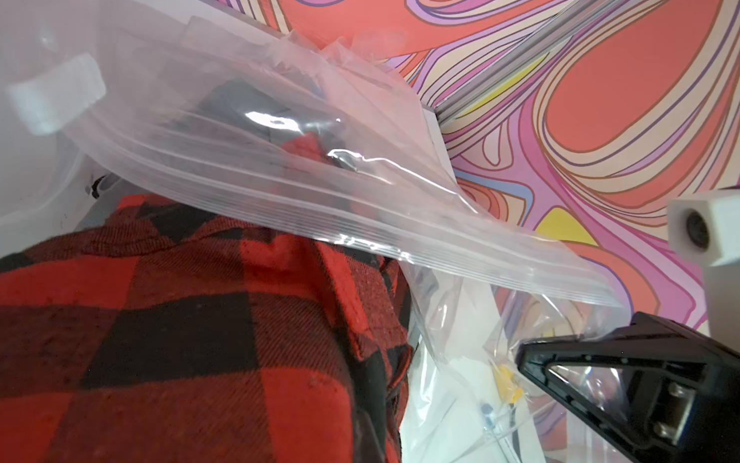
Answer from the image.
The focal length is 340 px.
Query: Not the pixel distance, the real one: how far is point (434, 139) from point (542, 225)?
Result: The distance is about 27.2 cm.
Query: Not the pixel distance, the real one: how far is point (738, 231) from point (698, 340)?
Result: The distance is about 5.6 cm.
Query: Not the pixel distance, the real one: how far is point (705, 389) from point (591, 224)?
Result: The distance is about 52.0 cm.
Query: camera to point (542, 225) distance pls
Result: Roughly 68.7 cm.
